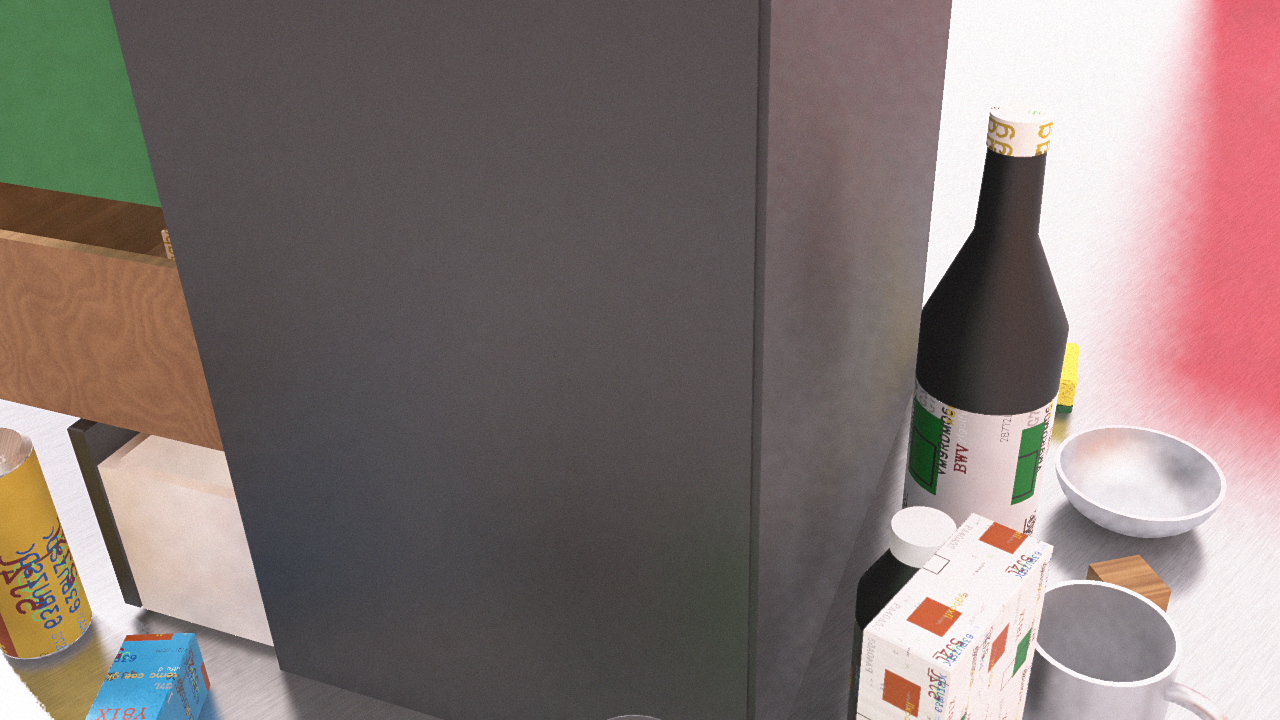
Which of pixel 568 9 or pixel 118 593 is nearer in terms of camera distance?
pixel 568 9

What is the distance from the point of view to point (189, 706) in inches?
26.15

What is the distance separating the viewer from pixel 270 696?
68.8cm

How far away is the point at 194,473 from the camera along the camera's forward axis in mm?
757

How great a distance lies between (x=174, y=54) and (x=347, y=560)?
26.5 cm

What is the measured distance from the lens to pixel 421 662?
65.2cm

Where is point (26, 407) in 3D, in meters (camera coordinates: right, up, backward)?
(-0.478, -0.037, -0.956)

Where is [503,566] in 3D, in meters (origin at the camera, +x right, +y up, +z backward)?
(-0.066, -0.099, -0.589)

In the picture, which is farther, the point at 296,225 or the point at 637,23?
the point at 296,225

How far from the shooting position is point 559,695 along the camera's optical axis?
62.2cm

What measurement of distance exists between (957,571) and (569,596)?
183 mm

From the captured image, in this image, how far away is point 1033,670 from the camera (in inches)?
23.76

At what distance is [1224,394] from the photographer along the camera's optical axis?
91.6 cm

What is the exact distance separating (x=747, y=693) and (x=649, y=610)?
0.199 feet

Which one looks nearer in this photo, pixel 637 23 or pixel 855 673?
pixel 637 23

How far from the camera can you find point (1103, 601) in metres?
0.639

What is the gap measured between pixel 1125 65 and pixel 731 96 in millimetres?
1317

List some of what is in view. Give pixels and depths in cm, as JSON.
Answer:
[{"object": "bowl", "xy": [1139, 480], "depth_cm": 82.2}]
